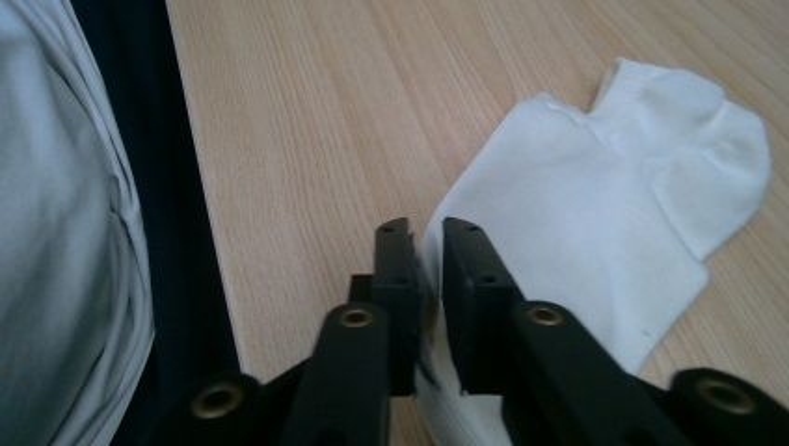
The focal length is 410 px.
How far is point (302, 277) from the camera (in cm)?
12.9
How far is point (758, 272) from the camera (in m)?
0.142
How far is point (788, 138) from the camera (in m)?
0.168
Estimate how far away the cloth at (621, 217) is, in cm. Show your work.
Actual size ≈ 8.4 cm
Edges: (495, 133), (706, 275)
Size in the image = √((706 - 495)² + (275 - 133)²) = 254 px
Depth = focal length · actual size / size in the image = 410 · 8.4 / 254 = 13.6 cm
